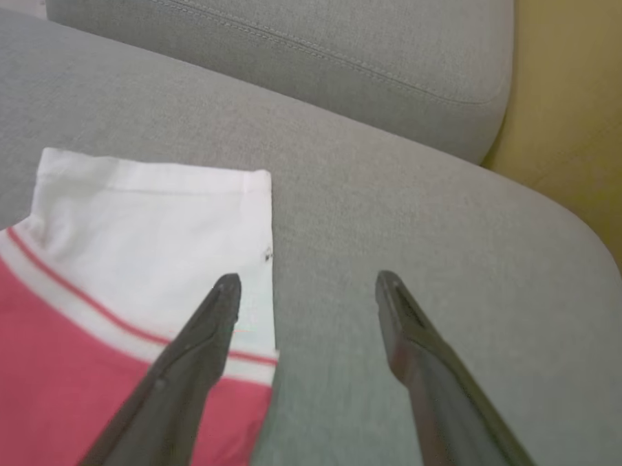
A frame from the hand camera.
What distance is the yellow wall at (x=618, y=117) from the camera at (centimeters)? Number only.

31.4

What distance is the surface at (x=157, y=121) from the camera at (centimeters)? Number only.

23.7

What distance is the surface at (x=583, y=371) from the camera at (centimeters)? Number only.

22.2

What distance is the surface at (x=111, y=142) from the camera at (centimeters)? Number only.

21.9

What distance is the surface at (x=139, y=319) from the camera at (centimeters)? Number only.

17.0

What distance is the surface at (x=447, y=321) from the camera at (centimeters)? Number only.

21.2

